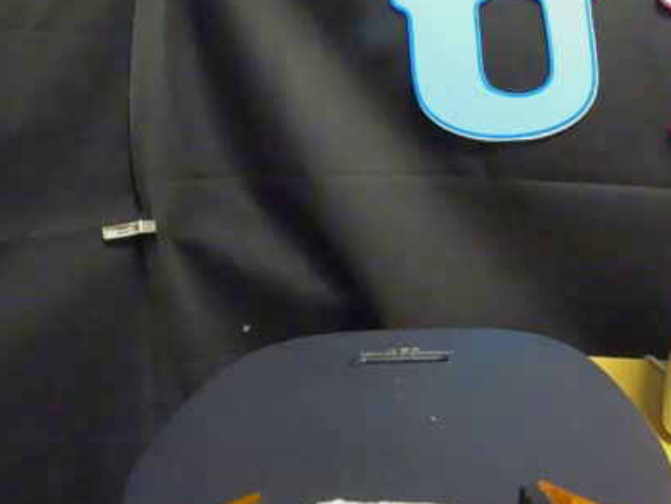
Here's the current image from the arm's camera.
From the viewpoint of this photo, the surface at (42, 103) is 29.7 inches away.
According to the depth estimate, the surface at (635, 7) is 24.4 inches from the camera.
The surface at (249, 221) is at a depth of 36.6 inches.
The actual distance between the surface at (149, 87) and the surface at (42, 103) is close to 8.9 inches.
